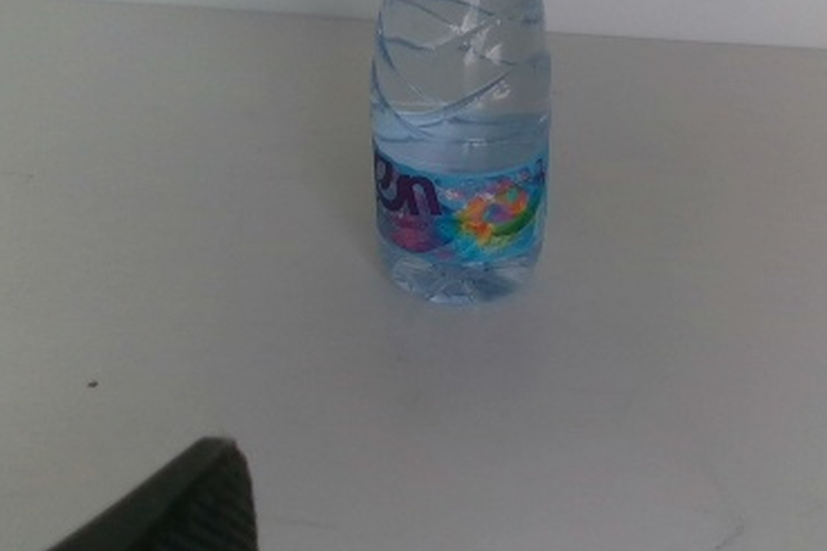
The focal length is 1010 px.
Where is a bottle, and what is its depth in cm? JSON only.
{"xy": [460, 54], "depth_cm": 33.5}
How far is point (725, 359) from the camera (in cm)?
36.8
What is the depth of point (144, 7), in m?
0.653
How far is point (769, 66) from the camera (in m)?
0.612
